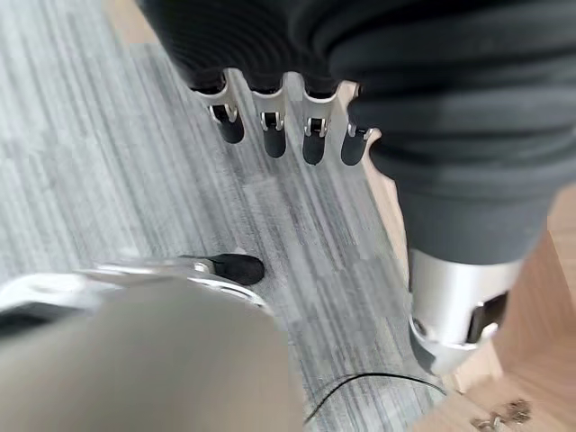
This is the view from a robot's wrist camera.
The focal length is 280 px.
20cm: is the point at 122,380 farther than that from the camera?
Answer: no
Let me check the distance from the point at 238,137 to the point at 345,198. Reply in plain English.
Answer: In the real scene, the point at 238,137 and the point at 345,198 are separated by 47.8cm, point to point.
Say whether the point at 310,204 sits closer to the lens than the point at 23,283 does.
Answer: no
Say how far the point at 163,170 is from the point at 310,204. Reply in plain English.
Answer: The point at 163,170 and the point at 310,204 are 31.2cm apart.
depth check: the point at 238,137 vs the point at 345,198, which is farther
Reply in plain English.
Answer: Measured from the camera, the farther of the point at 238,137 and the point at 345,198 is the point at 345,198.
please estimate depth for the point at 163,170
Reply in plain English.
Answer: The point at 163,170 lies at roughly 57.1cm from the camera.
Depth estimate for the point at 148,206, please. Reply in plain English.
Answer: The camera sees the point at 148,206 at a depth of 56.4cm.
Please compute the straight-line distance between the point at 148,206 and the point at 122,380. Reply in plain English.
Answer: distance from the point at 148,206 to the point at 122,380 is roughly 51.9cm
